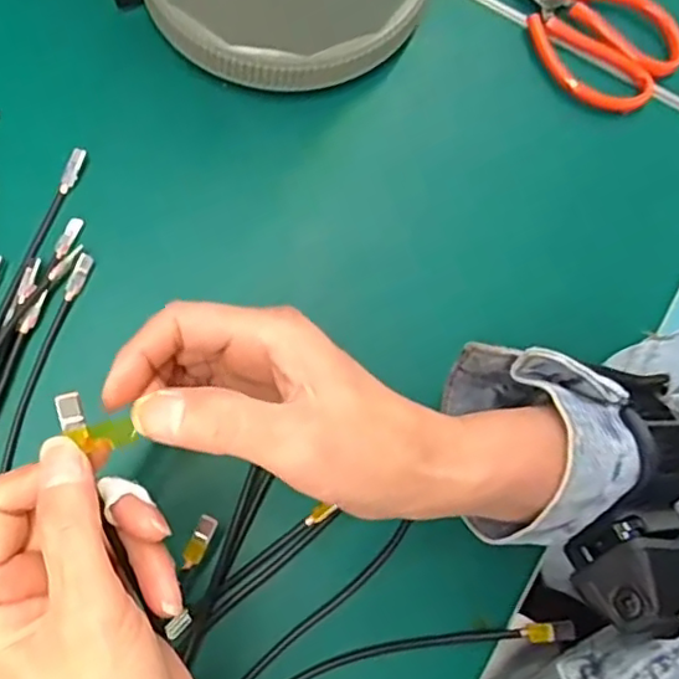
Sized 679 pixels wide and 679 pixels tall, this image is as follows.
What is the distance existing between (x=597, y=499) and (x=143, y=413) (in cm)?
18.4

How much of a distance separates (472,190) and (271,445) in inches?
9.83

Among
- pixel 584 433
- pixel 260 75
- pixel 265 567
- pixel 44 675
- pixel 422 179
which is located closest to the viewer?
pixel 44 675

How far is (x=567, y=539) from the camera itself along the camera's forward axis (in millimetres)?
308

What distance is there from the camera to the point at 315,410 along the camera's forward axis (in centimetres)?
22.8

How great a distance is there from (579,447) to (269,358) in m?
0.125

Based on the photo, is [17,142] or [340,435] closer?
[340,435]

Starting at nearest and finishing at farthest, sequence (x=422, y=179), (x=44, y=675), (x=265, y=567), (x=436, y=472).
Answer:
(x=44, y=675)
(x=436, y=472)
(x=265, y=567)
(x=422, y=179)

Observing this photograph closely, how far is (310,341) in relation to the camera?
0.794 feet

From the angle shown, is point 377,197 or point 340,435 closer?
point 340,435

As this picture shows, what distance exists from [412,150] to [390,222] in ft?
0.143

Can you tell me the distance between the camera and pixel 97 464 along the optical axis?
0.226m

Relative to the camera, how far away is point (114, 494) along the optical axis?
0.744 feet

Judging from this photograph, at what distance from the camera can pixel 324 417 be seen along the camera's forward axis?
0.227 meters

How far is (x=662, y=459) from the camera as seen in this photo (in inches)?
11.51

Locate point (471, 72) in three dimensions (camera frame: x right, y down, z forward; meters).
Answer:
(0.072, -0.151, 0.411)

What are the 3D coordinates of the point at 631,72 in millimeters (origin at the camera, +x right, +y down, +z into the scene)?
(160, -150, 419)

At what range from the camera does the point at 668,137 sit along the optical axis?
16.48 inches

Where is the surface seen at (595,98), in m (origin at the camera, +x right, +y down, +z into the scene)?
(0.139, -0.134, 0.412)

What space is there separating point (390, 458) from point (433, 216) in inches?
8.03

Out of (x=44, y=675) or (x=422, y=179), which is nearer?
(x=44, y=675)

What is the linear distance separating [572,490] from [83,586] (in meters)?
0.184

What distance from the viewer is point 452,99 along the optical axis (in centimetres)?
40.9
